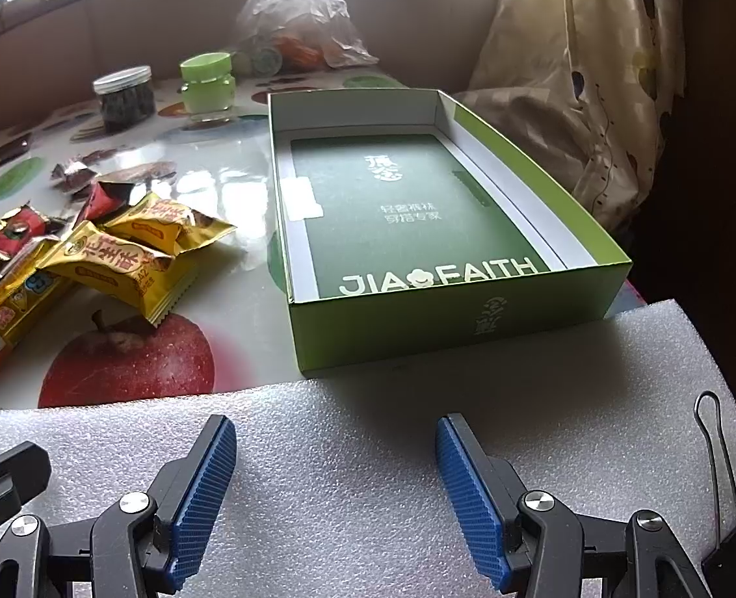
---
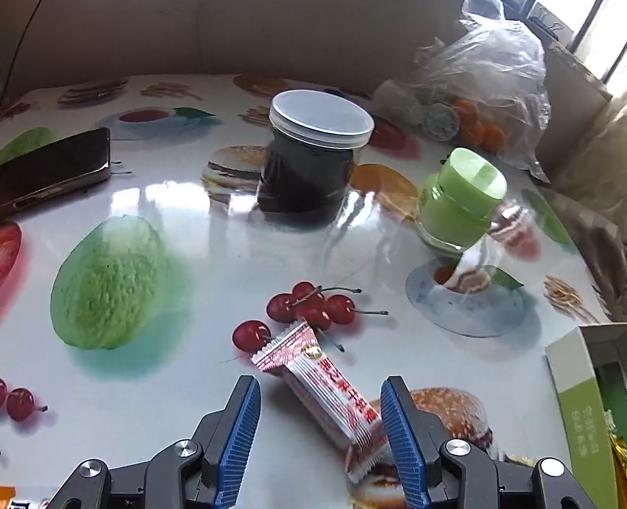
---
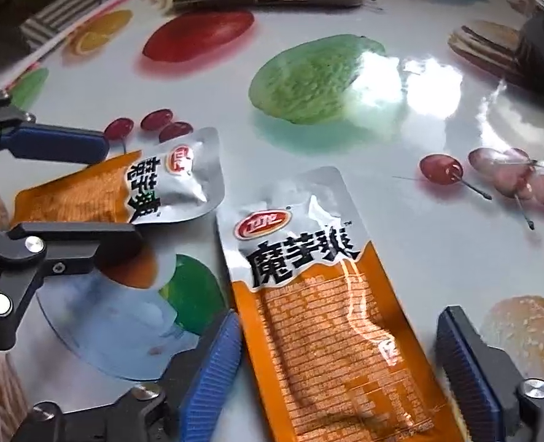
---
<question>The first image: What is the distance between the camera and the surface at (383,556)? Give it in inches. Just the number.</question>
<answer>3.8</answer>
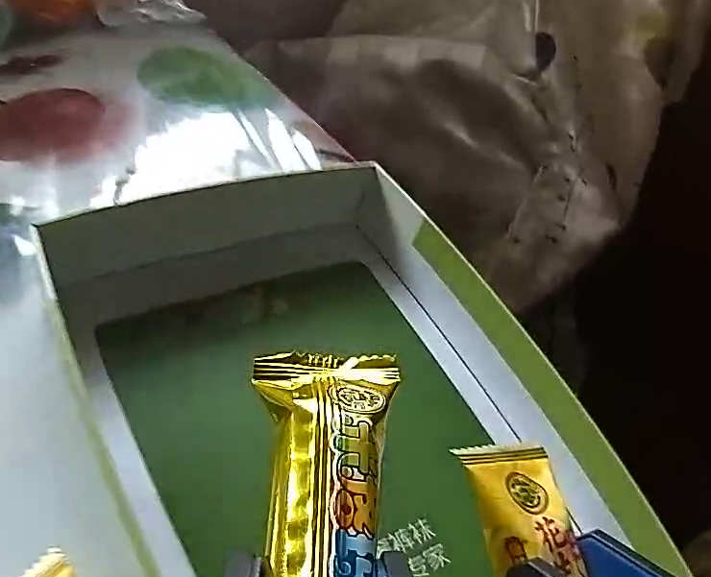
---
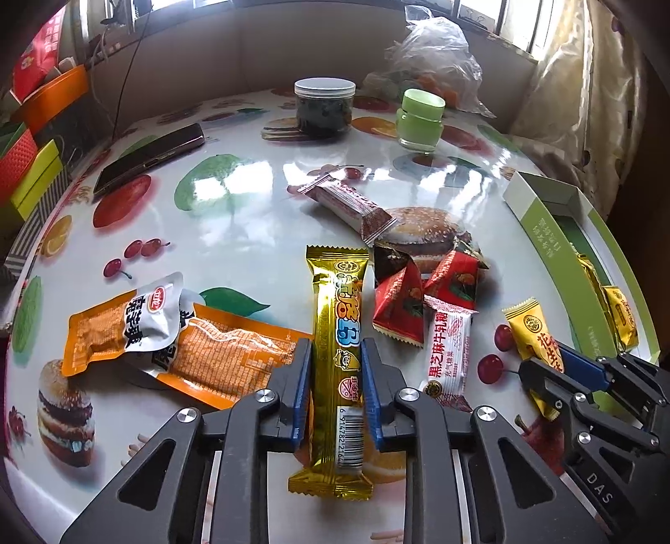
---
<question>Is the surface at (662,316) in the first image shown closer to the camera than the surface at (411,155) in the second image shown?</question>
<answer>yes</answer>
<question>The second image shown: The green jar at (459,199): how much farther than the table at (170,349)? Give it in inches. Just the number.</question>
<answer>2.3</answer>
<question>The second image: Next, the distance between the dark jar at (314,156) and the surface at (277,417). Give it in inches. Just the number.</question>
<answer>6.1</answer>
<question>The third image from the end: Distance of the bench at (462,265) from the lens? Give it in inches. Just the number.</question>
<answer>4.9</answer>
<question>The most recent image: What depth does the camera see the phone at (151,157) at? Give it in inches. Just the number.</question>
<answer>9.0</answer>
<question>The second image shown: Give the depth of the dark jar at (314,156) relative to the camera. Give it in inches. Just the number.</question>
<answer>8.1</answer>
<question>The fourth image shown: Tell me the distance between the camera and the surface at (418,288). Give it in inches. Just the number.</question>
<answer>10.0</answer>
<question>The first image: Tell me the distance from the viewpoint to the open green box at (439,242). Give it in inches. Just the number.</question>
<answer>8.1</answer>
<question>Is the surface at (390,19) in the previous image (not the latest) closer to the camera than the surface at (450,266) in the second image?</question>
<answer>no</answer>
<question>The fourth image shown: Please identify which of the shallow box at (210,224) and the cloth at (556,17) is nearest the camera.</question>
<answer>shallow box</answer>
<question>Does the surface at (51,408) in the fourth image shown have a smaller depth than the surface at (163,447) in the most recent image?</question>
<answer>no</answer>
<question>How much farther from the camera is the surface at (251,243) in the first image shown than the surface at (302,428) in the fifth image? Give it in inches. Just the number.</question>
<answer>5.1</answer>
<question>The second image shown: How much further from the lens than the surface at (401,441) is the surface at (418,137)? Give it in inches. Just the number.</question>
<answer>10.8</answer>
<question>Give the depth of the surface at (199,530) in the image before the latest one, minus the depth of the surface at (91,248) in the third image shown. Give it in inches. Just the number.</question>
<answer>1.2</answer>
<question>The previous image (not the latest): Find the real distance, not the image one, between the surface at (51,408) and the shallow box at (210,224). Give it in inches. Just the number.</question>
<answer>3.7</answer>
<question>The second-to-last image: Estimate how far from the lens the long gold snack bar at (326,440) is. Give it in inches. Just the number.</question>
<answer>4.7</answer>
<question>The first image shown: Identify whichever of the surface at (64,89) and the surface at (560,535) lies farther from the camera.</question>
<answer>surface at (64,89)</answer>
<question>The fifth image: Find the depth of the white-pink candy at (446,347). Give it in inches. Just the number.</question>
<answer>4.6</answer>
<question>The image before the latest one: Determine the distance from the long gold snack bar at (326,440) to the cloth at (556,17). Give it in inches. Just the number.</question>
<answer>20.2</answer>
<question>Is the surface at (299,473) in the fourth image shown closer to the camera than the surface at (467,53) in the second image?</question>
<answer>yes</answer>
